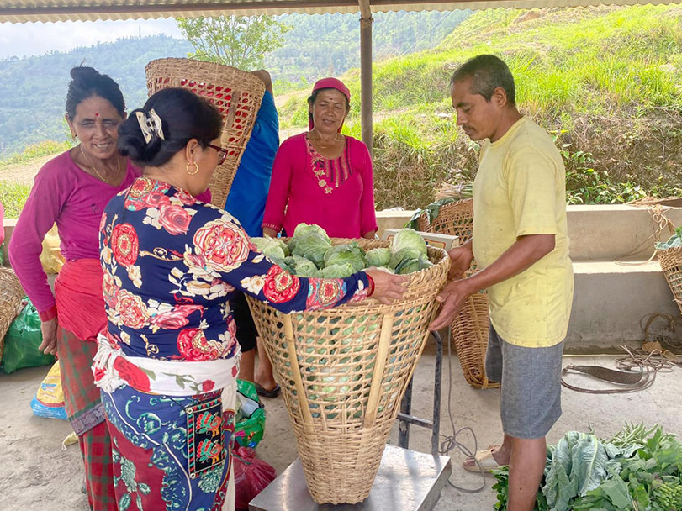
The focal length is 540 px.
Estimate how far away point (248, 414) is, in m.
2.619
